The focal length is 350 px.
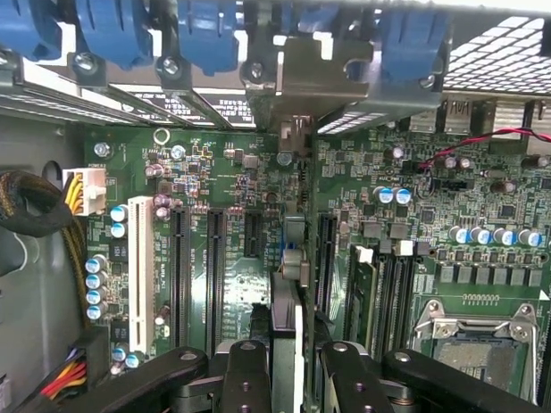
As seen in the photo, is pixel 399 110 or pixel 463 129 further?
pixel 463 129

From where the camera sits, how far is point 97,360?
191mm

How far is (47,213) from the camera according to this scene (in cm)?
14.9

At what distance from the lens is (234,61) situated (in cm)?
7.7

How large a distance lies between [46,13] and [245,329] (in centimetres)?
17.7

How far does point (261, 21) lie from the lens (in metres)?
0.080

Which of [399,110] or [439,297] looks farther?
[439,297]

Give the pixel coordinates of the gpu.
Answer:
(286, 335)

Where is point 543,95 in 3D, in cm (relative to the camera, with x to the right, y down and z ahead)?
(12.1, -5.0, 15.9)

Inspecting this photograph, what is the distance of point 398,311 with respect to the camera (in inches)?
8.07

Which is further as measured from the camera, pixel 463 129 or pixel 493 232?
pixel 493 232

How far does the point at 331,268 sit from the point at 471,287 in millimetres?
85

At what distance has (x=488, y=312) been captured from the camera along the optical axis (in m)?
0.209

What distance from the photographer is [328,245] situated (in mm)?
195

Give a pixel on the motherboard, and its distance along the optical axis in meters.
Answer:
(226, 259), 0.201 meters

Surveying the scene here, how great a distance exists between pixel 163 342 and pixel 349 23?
0.195 metres

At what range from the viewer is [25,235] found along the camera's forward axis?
0.150m

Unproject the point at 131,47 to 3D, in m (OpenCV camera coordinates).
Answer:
(-0.030, -0.033, 0.072)
